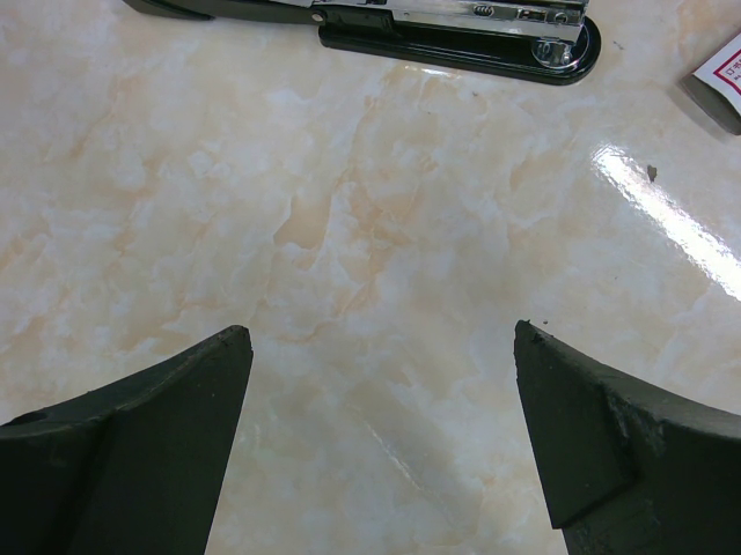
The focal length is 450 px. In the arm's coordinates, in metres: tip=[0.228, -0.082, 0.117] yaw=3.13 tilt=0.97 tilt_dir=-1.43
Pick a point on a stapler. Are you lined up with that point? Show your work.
Stapler: at (544, 41)
Where the gripper would land if lowered straight down: (421, 328)
Gap right in the picture ~ 0.066 m
Gap up in the picture ~ 0.147 m
Picture right, in the arm's axes = (cos(yaw), sin(yaw)) = (cos(3.13), sin(3.13)) = (-1.000, 0.012)
Picture up, in the arm's axes = (-sin(yaw), cos(yaw)) = (-0.012, -1.000)
Move = gap right * picture right + gap up * picture up = 0.066 * (-1.000, 0.012) + 0.147 * (-0.012, -1.000) = (-0.068, -0.146) m
New position = tip + move = (0.228, -0.082) + (-0.068, -0.146) = (0.160, -0.228) m
Distance to move = sqrt((-0.068)**2 + (-0.146)**2) = 0.161 m
Lined up (within 0.02 m)? 0.161 >= 0.02, so no
